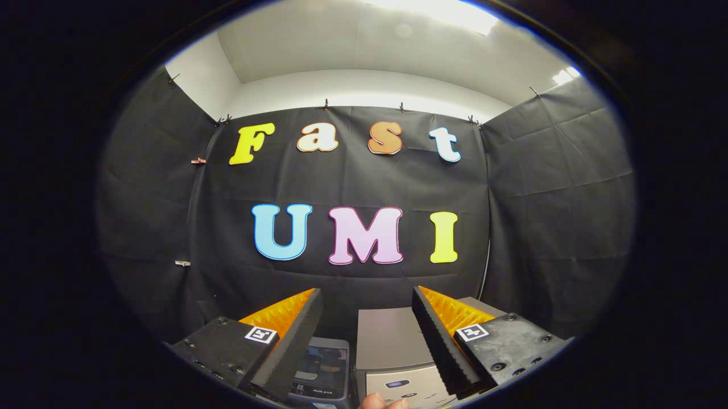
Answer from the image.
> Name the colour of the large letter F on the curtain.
The letter F is yellow.
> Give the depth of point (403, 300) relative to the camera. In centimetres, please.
80.5 centimetres
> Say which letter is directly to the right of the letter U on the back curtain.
The letter M is directly to the right of the U.
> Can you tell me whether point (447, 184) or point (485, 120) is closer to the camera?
point (447, 184)
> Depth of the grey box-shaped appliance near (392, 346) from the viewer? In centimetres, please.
28.1 centimetres
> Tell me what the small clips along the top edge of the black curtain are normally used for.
Clips like these are normally used to hold fabric or other material in place.
